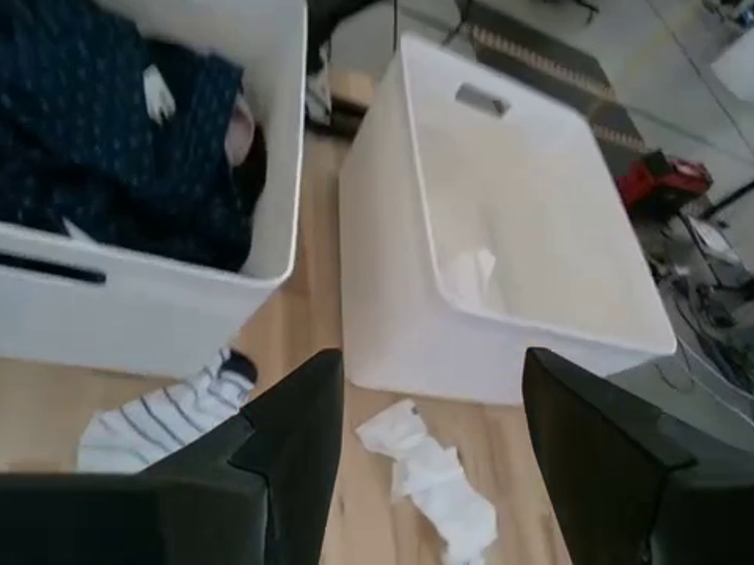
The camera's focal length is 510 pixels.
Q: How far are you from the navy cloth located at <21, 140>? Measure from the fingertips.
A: ~345mm
